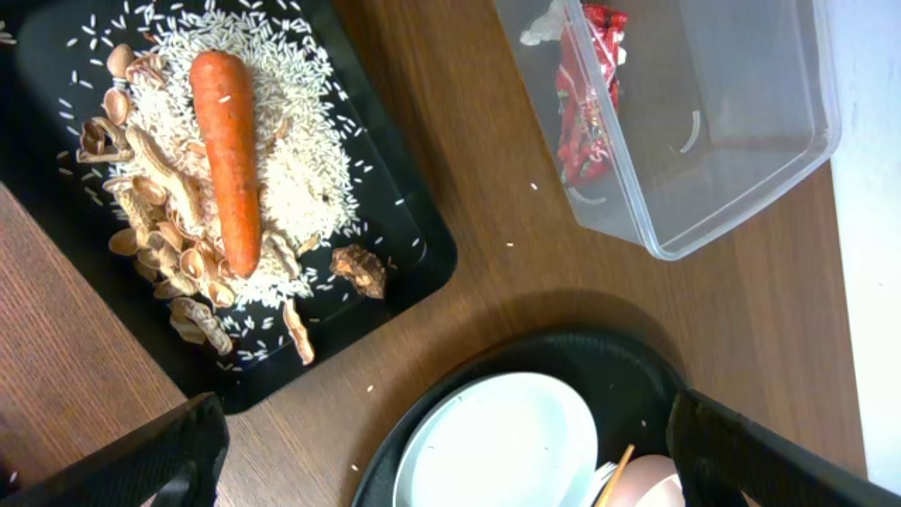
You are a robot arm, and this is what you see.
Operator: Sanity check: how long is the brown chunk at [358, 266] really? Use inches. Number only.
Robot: 1.6
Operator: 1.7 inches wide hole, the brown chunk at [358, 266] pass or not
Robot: yes
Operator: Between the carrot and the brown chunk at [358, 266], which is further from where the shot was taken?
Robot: brown chunk
